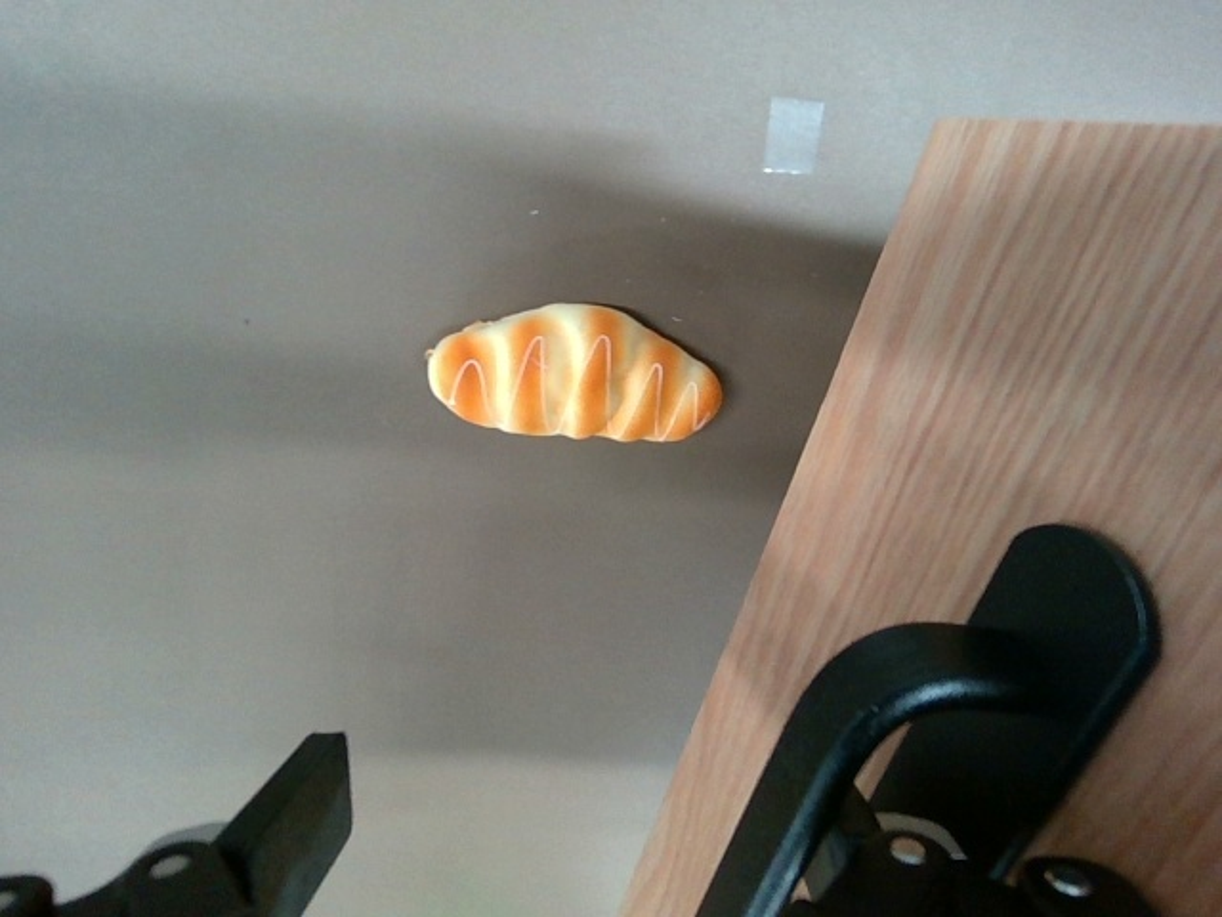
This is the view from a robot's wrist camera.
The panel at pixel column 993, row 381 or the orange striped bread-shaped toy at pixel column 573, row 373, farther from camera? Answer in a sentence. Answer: Of the two, the panel at pixel column 993, row 381 and the orange striped bread-shaped toy at pixel column 573, row 373, the farther is the orange striped bread-shaped toy.
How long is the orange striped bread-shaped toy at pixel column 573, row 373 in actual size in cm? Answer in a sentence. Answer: At its longest, the orange striped bread-shaped toy at pixel column 573, row 373 measures roughly 13.5 centimeters.
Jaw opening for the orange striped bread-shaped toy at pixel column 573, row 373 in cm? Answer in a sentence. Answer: To fit around the orange striped bread-shaped toy at pixel column 573, row 373, the fingers should spread 6.0 centimeters.
